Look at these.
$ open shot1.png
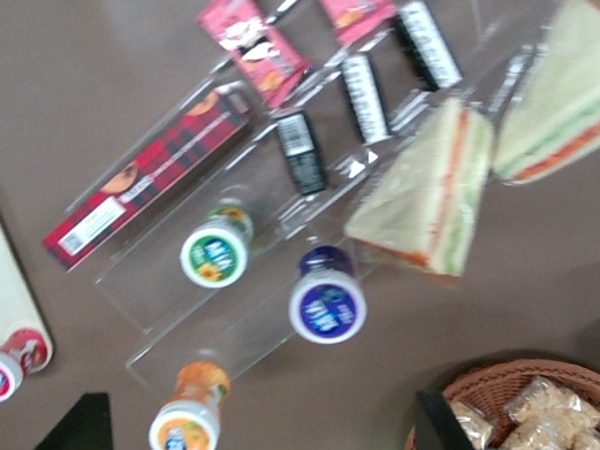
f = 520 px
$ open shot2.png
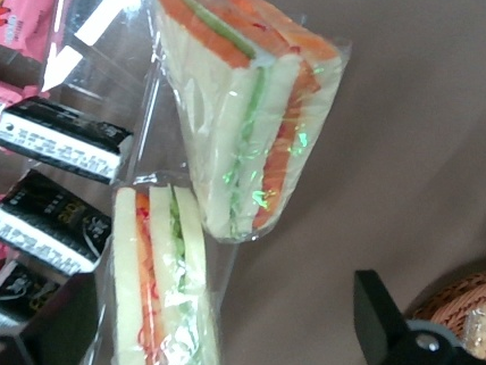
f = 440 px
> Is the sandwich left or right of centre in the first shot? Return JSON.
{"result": "right"}
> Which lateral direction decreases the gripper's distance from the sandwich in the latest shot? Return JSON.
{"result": "left"}
